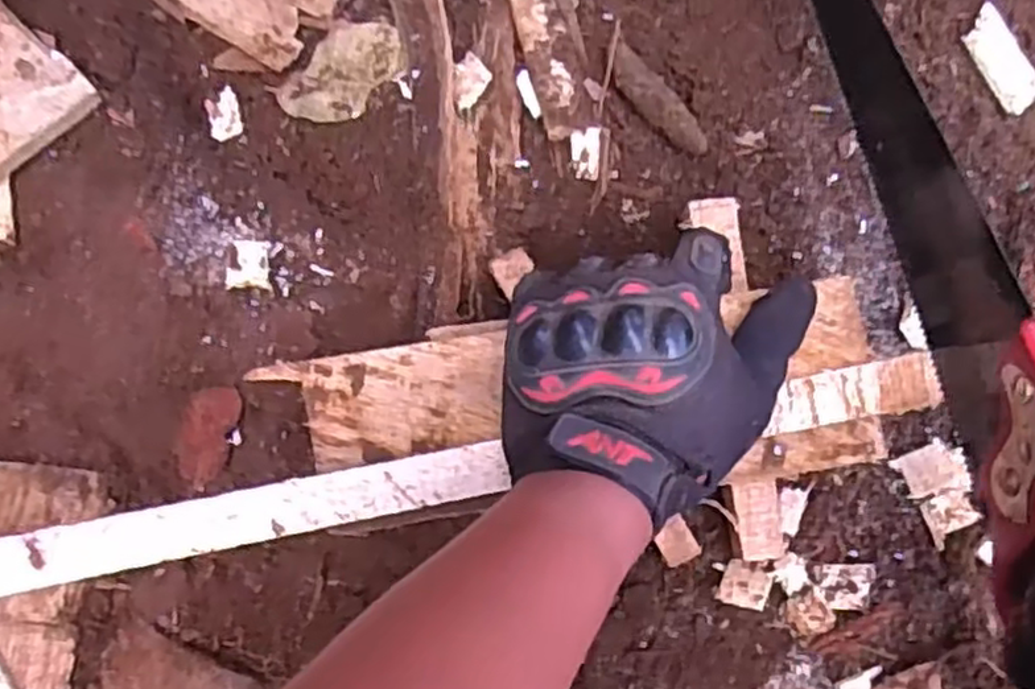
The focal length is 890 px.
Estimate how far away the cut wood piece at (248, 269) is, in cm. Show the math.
Edges: (250, 239), (250, 290)
Physical span ≈ 2.9 cm
Span in pixels = 290 − 239 = 51 px
Depth = focal length × physical span ÷ span in pixels = 890 × 2.9 ÷ 51 = 50.6 cm
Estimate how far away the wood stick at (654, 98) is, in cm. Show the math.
Edges: (613, 59), (706, 152)
Physical span ≈ 7.2 cm
Span in pixels = √((706 − 613)² + (152 − 59)²) = 132 px
Depth = focal length × physical span ÷ span in pixels = 890 × 7.2 ÷ 132 = 48.5 cm
